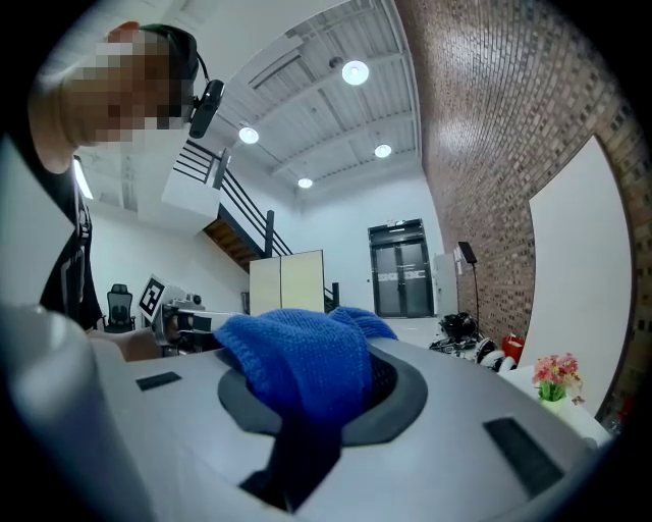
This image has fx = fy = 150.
Check: the point at 304,212 nearer than 11ft to camera? Answer: no
For this image, determine the depth of the point at 319,158. In feet, please. Answer: about 18ft
Roughly how far is the point at 226,174 from the point at 350,195 in the actual scene? In feet, please. Answer: about 15ft
